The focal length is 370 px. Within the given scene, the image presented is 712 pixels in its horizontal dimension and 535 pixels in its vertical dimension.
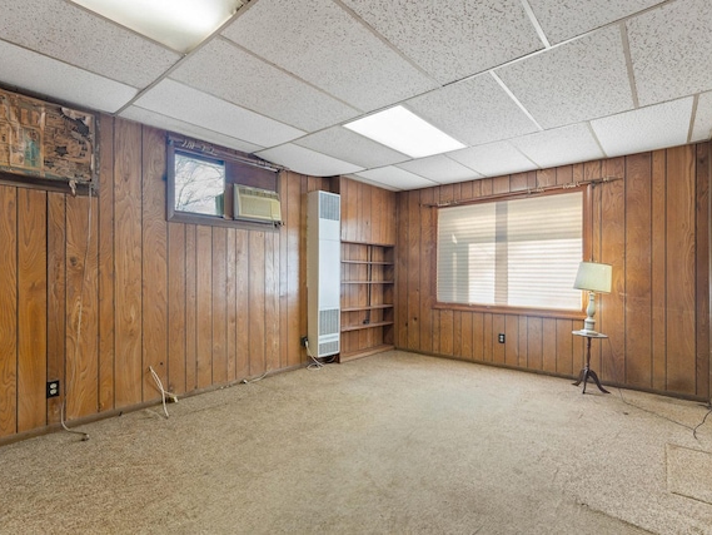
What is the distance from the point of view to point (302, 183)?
4659 mm

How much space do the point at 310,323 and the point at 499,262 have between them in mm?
2534

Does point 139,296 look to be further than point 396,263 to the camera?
No

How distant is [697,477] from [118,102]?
4.46 m

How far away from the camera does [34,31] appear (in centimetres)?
186

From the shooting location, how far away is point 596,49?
204 centimetres

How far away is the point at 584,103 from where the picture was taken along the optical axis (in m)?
2.69

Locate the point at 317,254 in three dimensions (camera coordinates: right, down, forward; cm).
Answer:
(-49, -15, 455)

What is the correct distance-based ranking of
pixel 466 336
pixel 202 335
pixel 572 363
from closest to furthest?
pixel 202 335
pixel 572 363
pixel 466 336

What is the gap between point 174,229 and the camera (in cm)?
336

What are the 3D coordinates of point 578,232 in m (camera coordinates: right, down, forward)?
(2.50, -0.39, 4.21)

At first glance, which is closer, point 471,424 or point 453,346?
point 471,424

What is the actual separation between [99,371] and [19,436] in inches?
23.4

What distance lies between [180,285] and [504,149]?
3.40 meters

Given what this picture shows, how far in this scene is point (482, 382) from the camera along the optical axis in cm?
404

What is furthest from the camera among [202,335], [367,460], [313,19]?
[202,335]

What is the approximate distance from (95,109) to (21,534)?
2.76 metres

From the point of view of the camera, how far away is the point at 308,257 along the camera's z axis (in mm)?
4646

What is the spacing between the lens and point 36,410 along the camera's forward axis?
2.59 meters

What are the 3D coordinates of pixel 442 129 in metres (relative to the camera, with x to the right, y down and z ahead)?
(0.73, -1.17, 3.17)

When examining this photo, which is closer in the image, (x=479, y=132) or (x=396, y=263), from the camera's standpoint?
(x=479, y=132)

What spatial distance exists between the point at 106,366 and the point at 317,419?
1751 millimetres

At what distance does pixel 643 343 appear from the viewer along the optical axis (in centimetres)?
381
